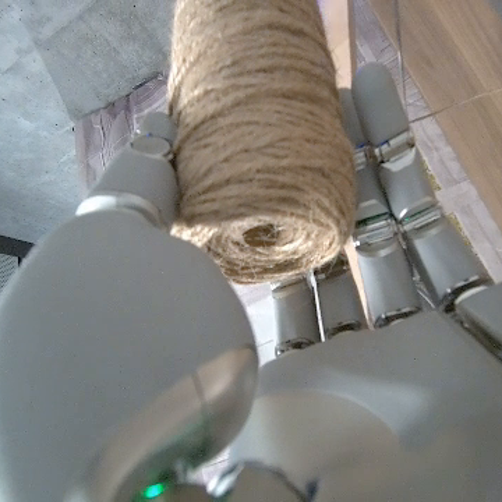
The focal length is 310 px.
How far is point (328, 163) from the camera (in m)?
0.090
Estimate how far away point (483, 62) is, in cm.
38.4
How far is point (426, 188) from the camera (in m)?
0.105
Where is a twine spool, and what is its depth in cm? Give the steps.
Position in the image: (257, 133)
Edge pixels: (174, 144), (346, 135)
Size in the image = sqrt((346 - 174)^2 + (144 - 135)^2) = 172 px
True size ≈ 5.3 cm
Depth = focal length * true size / size in the image = 310 * 5.3 / 172 = 9.6 cm
